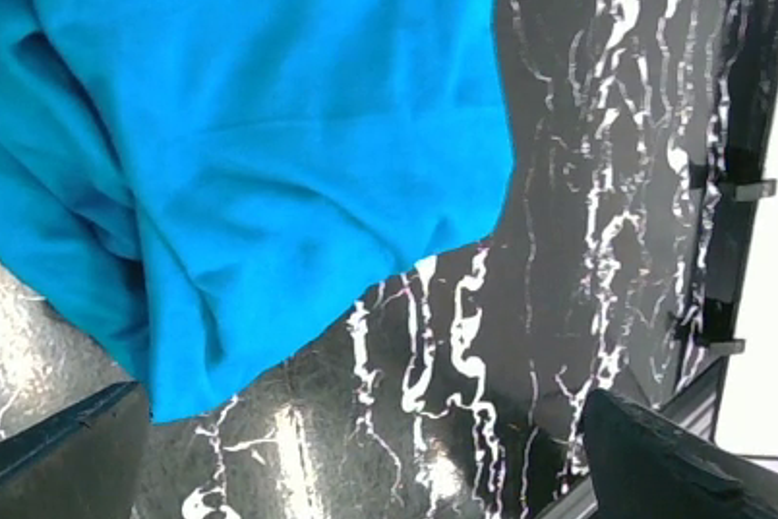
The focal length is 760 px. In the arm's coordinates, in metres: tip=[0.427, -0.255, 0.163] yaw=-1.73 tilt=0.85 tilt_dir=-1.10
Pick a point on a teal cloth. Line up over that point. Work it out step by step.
Teal cloth: pixel (186, 66)
Going straight down, the gripper lands at: (121, 255)
Gap right in the image: about 0.022 m
Gap up in the image: about 0.053 m
Image right, in the arm's axes = (cos(yaw), sin(yaw)) = (cos(-1.73), sin(-1.73)) = (-0.159, -0.987)
Image up, in the arm's axes = (-sin(yaw), cos(yaw)) = (0.987, -0.159)
Move = gap right * image right + gap up * image up = 0.022 * (-0.159, -0.987) + 0.053 * (0.987, -0.159) = (0.049, -0.030) m
Goal = tip + move = (0.427, -0.255) + (0.049, -0.030) = (0.476, -0.285) m
Length of the move = sqrt(0.049^2 + (-0.030)^2) = 0.057 m
Already lined up (within 0.02 m)? 0.057 >= 0.02, so no
